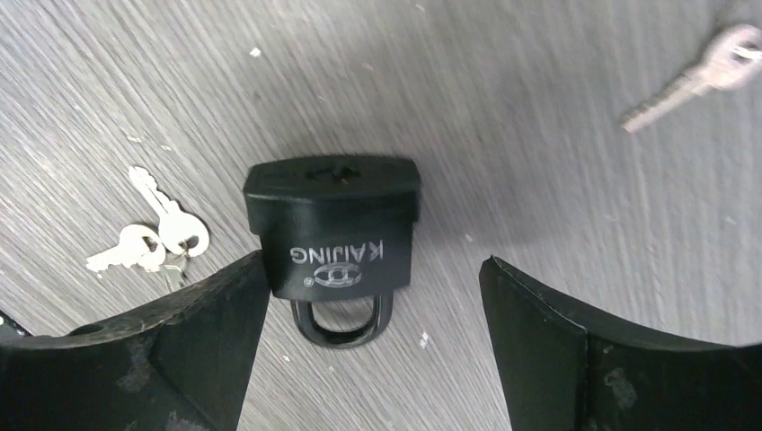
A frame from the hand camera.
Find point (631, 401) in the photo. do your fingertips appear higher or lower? The fingertips are higher in the photo.
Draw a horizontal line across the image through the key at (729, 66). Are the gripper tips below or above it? The gripper tips appear below the key at (729, 66) in the image.
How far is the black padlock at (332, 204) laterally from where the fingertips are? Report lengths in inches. For the black padlock at (332, 204): 0.5 inches left.
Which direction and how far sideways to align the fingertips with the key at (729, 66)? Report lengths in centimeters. It comes to 11.5 centimeters right.
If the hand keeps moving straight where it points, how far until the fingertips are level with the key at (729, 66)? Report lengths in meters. Approximately 0.035 meters.
